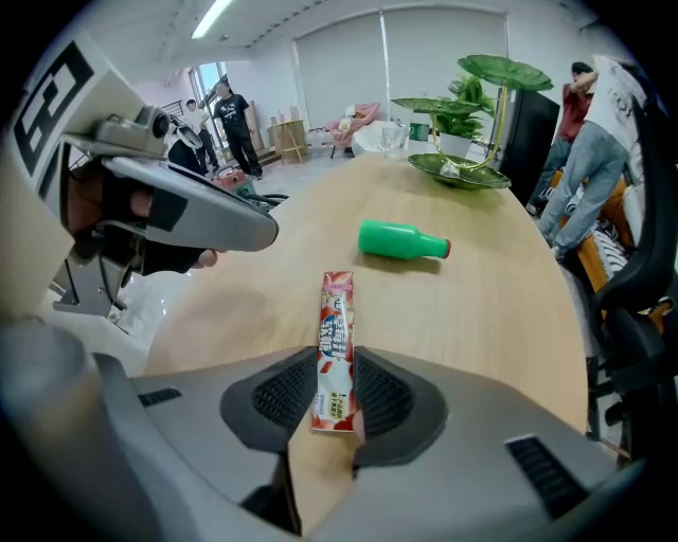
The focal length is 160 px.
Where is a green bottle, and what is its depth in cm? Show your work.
Location: (400, 240)
Edges: (401, 260), (407, 225)
Size in pixels = sqrt((407 - 401)**2 + (260 - 225)**2) = 36 px
Actual size ~ 3.5 cm
Distance from the camera = focal length * actual size / size in pixels = 160 * 3.5 / 36 = 15.6 cm
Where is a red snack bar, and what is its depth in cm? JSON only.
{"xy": [335, 312], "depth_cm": 12.2}
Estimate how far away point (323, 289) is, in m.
0.13
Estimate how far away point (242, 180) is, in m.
0.96
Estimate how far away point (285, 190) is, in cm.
167.8
